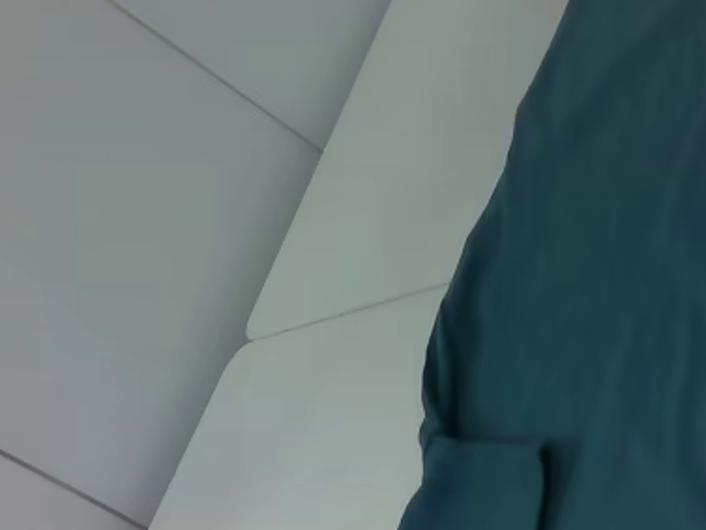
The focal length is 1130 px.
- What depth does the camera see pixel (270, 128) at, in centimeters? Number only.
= 107.6
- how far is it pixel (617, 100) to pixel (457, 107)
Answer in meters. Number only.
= 0.213
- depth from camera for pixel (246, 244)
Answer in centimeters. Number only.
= 104.5
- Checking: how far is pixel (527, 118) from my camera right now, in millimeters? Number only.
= 720
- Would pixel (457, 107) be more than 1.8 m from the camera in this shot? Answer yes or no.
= No.
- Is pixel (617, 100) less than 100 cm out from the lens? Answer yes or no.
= Yes.
